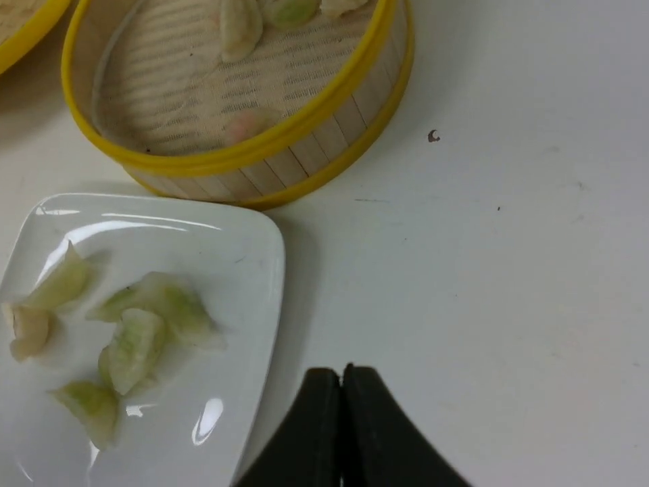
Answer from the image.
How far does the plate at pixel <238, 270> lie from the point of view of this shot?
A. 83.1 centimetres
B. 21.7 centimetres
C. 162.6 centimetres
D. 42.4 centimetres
D.
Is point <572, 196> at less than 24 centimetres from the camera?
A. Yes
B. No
B.
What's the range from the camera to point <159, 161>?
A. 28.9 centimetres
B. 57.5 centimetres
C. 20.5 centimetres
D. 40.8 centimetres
D.
